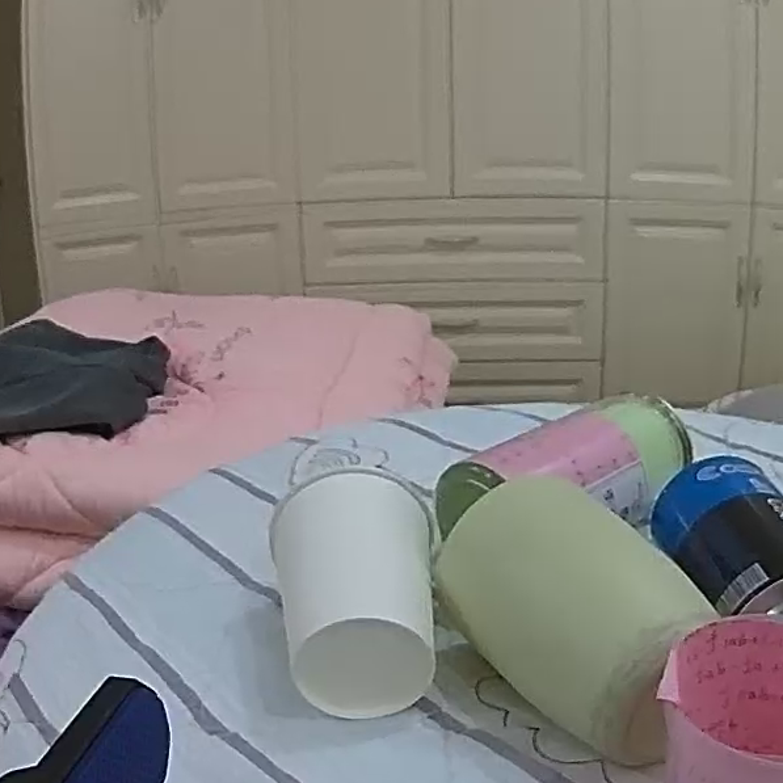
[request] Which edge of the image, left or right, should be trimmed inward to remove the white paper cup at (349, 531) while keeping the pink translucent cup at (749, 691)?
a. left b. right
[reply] a
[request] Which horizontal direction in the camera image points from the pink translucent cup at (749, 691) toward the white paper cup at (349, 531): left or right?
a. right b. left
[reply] b
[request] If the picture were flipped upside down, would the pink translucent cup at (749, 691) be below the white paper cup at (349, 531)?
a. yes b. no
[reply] b
